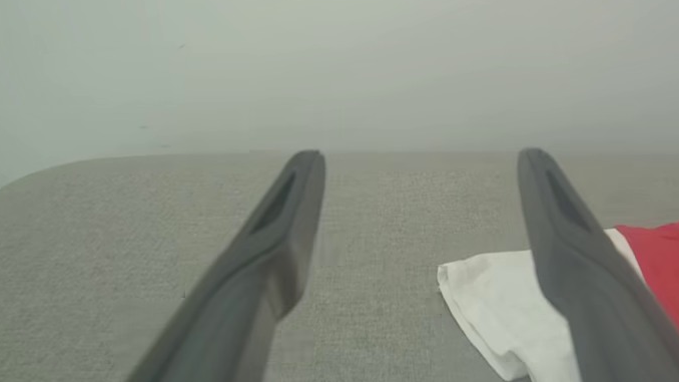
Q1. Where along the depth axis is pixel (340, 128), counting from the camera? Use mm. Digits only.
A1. 672

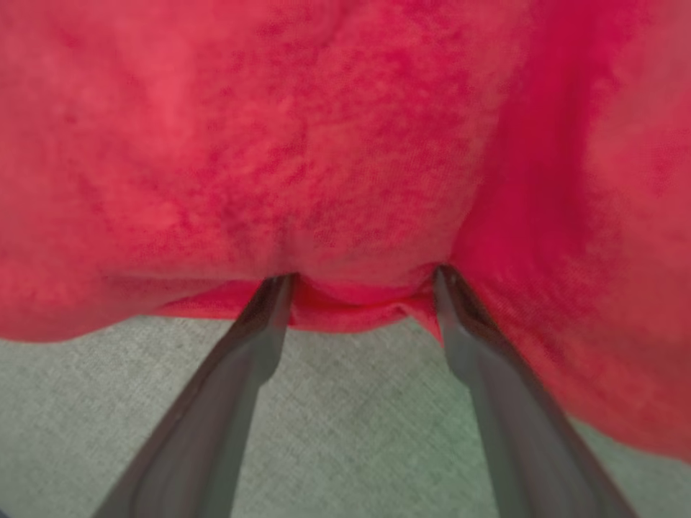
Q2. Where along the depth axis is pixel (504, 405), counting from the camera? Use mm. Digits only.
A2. 64

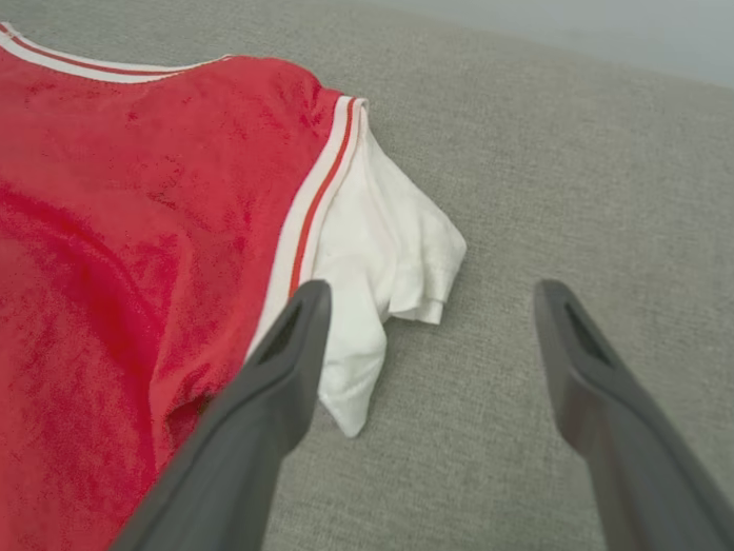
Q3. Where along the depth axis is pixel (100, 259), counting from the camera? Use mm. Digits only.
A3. 222

